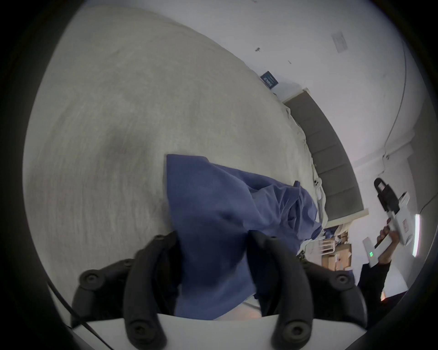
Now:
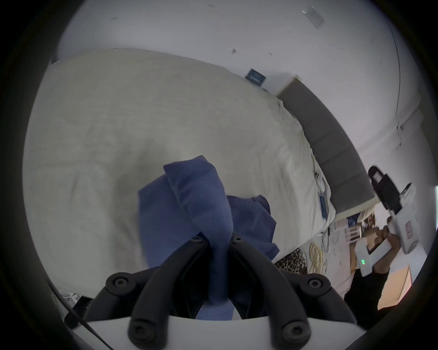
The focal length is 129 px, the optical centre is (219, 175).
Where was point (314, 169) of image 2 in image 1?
[313, 177]
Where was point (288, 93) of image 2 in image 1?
[295, 103]
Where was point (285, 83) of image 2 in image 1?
[294, 93]
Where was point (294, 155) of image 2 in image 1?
[302, 160]
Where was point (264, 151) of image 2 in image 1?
[286, 149]
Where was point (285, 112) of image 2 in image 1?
[292, 120]
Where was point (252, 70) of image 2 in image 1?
[268, 72]
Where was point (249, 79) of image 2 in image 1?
[263, 80]
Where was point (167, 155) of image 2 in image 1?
[220, 120]
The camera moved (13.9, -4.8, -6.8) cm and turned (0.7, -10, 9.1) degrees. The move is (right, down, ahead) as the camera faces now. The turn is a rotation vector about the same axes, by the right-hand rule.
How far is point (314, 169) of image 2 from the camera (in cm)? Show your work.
Same point in image 1: (313, 177)
Lens distortion: too large to triangulate
Depth: about 64.9 cm
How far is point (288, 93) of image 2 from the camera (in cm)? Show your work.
Same point in image 1: (295, 103)
Lens distortion: too large to triangulate
Depth: about 90.1 cm
